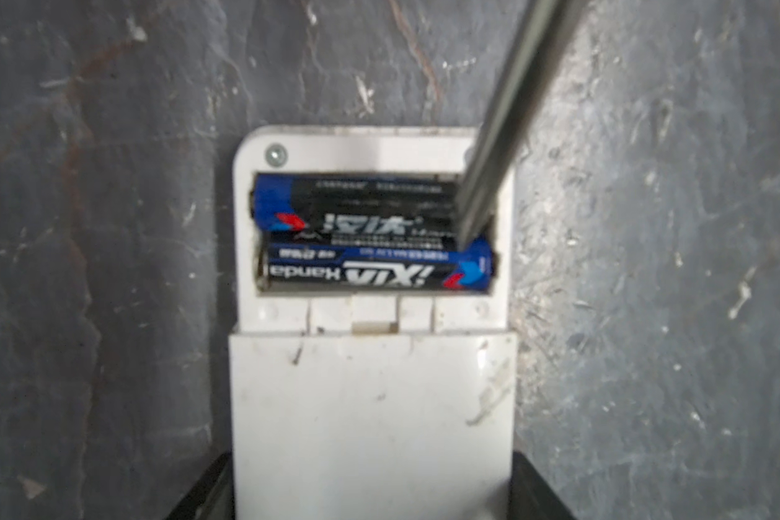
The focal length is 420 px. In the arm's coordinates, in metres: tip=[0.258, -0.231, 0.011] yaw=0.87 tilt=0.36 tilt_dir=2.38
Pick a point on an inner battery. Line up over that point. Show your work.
Inner battery: pixel (376, 270)
Going straight down, the gripper lands at: (362, 481)
Offset right in the image ≈ 0.002 m
Offset up in the image ≈ 0.047 m
Image right, in the arm's axes = (cos(yaw), sin(yaw)) = (cos(0.87), sin(0.87)) = (0.645, 0.764)
Image up, in the arm's axes = (-sin(yaw), cos(yaw)) = (-0.764, 0.645)
Move = offset right × image right + offset up × image up = 0.002 × (0.645, 0.764) + 0.047 × (-0.764, 0.645) = (-0.035, 0.032) m
Goal = tip + move = (0.258, -0.231) + (-0.035, 0.032) = (0.223, -0.199) m
Length of the move = √((-0.035)² + 0.032²) = 0.047 m
Lined up to begin with (within 0.02 m)? 0.047 ≥ 0.02, so no
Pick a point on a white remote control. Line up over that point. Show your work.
White remote control: pixel (368, 383)
Going straight down, the gripper lands at: (362, 481)
Offset right in the image ≈ 0.000 m
Offset up in the image ≈ 0.028 m
Image right, in the arm's axes = (cos(yaw), sin(yaw)) = (cos(0.87), sin(0.87)) = (0.645, 0.764)
Image up, in the arm's axes = (-sin(yaw), cos(yaw)) = (-0.764, 0.645)
Move = offset right × image right + offset up × image up = 0.000 × (0.645, 0.764) + 0.028 × (-0.764, 0.645) = (-0.021, 0.018) m
Goal = tip + move = (0.258, -0.231) + (-0.021, 0.018) = (0.237, -0.213) m
Length of the move = √((-0.021)² + 0.018²) = 0.028 m
Lined up to begin with (within 0.02 m)? 0.028 ≥ 0.02, so no
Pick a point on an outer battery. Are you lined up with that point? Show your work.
Outer battery: pixel (362, 207)
Going straight down, the gripper lands at: (362, 481)
Offset right in the image ≈ -0.001 m
Offset up in the image ≈ 0.058 m
Image right, in the arm's axes = (cos(yaw), sin(yaw)) = (cos(0.87), sin(0.87)) = (0.645, 0.764)
Image up, in the arm's axes = (-sin(yaw), cos(yaw)) = (-0.764, 0.645)
Move = offset right × image right + offset up × image up = -0.001 × (0.645, 0.764) + 0.058 × (-0.764, 0.645) = (-0.045, 0.037) m
Goal = tip + move = (0.258, -0.231) + (-0.045, 0.037) = (0.213, -0.194) m
Length of the move = √((-0.045)² + 0.037²) = 0.058 m
Lined up (within 0.02 m)? 0.058 ≥ 0.02, so no
